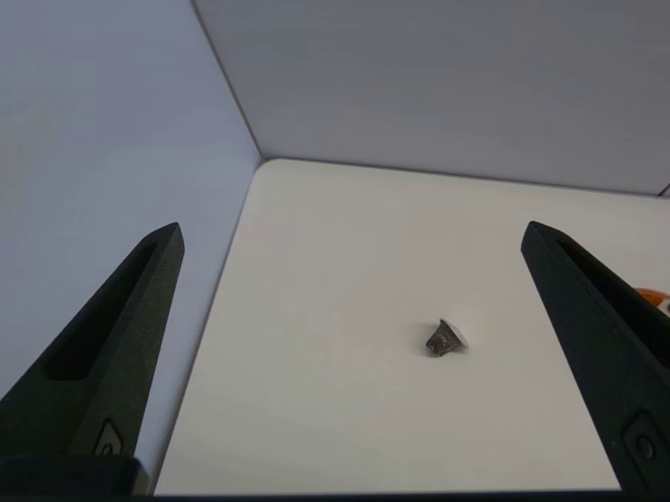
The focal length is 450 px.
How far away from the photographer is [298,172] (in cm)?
50.4

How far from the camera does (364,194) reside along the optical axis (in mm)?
481

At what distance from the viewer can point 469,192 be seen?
46.7 cm

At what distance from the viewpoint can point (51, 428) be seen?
0.206ft

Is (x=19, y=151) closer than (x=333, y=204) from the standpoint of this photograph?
Yes

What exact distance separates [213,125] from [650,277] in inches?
16.23

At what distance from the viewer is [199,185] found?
1.261 feet

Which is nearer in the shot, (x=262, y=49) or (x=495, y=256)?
(x=262, y=49)

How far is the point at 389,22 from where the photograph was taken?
0.327 metres

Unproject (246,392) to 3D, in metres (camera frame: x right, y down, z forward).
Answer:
(-0.080, 0.129, 0.406)

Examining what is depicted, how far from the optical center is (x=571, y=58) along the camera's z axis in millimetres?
322

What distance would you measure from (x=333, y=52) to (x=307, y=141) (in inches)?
4.84

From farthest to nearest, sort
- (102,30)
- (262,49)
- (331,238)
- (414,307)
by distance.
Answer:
(331,238) > (414,307) > (262,49) > (102,30)

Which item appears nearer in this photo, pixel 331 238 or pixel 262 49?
pixel 262 49

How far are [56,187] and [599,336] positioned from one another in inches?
10.07

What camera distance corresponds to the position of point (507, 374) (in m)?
0.386

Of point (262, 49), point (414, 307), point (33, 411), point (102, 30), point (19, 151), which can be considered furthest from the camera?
point (414, 307)

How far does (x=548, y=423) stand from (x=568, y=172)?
23.0cm

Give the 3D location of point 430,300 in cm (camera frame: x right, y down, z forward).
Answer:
(8.9, 4.7, 42.3)

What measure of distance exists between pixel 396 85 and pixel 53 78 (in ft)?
0.831

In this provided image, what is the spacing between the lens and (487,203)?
1.506ft

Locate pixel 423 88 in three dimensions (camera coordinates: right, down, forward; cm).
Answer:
(7.3, -13.5, 37.6)

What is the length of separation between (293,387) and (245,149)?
0.244 m
